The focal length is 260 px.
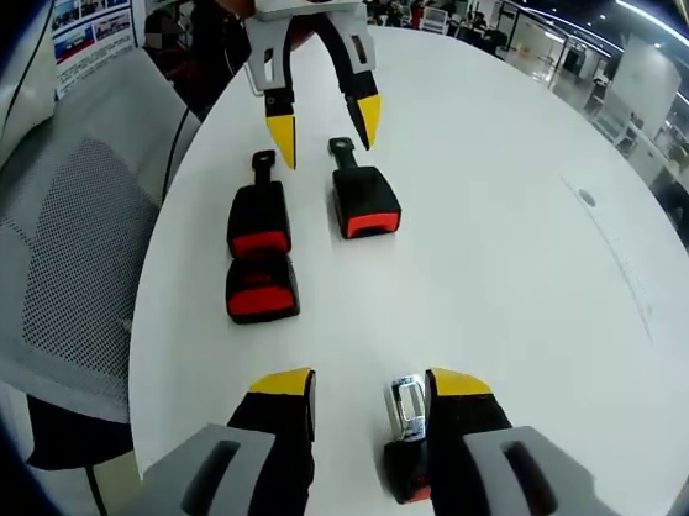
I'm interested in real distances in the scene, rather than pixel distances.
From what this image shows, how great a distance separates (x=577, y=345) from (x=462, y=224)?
0.18m

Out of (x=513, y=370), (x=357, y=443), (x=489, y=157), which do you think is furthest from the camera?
(x=489, y=157)

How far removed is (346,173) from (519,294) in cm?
19.9

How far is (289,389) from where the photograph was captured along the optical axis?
87 mm

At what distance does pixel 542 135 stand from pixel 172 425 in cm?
69.1

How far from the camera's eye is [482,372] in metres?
0.17

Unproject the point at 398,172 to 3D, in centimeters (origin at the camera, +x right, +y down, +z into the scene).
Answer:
(6.2, -10.0, 29.1)

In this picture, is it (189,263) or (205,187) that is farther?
(205,187)

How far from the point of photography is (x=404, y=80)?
17.51 inches

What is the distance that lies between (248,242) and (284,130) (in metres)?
0.09

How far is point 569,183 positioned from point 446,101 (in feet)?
0.88

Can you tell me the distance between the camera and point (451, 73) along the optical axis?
50.0cm

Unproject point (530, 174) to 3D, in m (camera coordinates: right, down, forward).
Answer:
(0.274, -0.127, 0.306)

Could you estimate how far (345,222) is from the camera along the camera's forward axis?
21.6 centimetres

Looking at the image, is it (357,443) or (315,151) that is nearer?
(357,443)

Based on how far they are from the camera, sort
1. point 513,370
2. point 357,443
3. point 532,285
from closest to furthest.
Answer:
1. point 357,443
2. point 513,370
3. point 532,285

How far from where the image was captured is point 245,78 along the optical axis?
0.49 meters

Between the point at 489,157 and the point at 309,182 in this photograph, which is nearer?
the point at 309,182

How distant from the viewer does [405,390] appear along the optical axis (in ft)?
0.52

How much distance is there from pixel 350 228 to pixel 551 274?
22.1 centimetres

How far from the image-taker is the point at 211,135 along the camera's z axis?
0.34m

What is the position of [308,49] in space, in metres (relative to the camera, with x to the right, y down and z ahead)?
(-0.130, -0.683, 0.658)

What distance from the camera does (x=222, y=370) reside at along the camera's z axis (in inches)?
6.43
